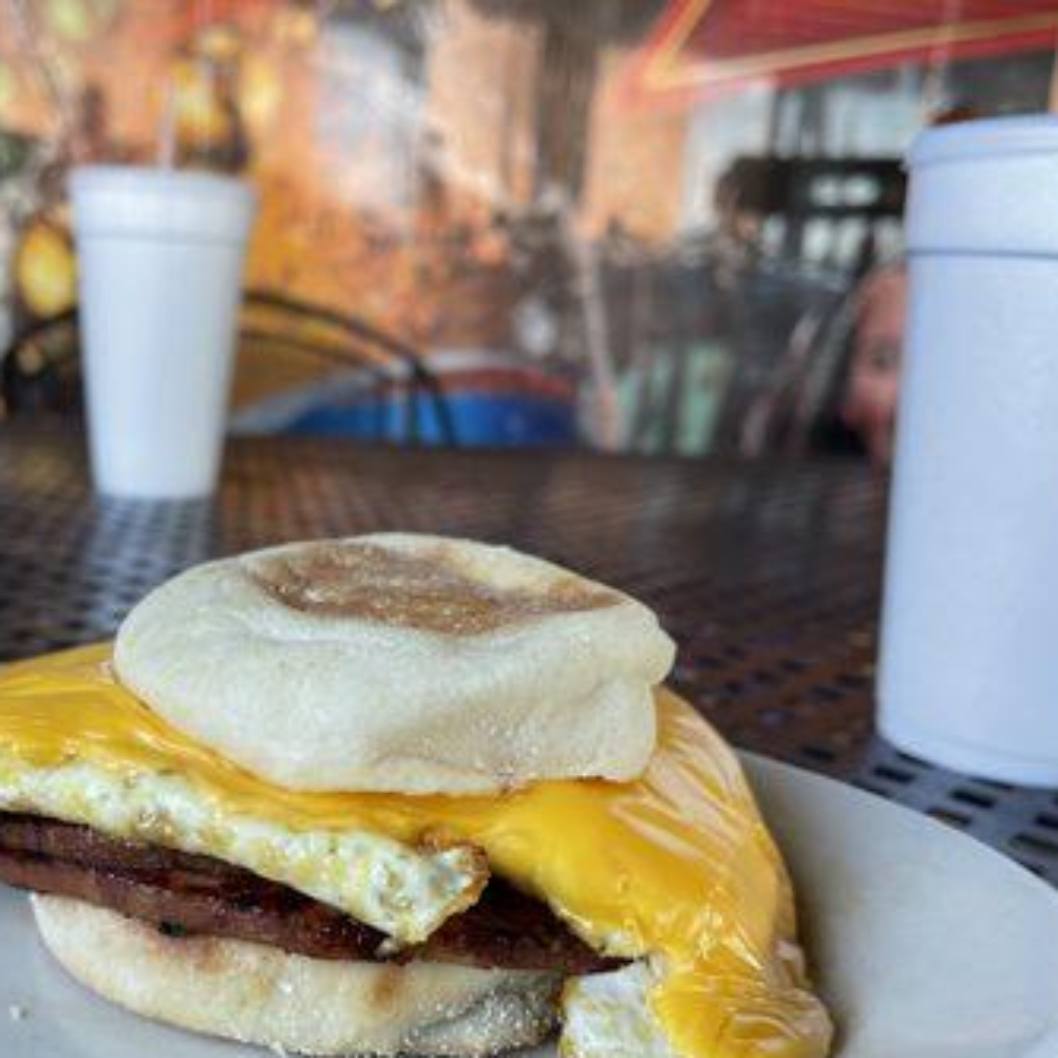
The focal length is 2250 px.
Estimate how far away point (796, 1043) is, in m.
0.363
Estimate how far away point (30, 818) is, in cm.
40.5
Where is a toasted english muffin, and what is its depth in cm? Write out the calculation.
Pixel: (400, 666)
Edges: (115, 654), (660, 679)
Apparent span = sqrt((660 - 115)^2 + (679 - 654)^2) = 546 px
Real span ≈ 9.5 cm
Depth = focal length * real span / apparent span = 2250 * 9.5 / 546 = 39.1 cm
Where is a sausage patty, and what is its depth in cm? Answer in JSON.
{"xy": [258, 898], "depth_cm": 38.3}
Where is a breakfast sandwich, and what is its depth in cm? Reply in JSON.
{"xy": [384, 822], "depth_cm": 37.7}
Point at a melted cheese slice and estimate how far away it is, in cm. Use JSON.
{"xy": [543, 844], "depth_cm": 37.4}
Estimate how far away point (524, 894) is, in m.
0.384
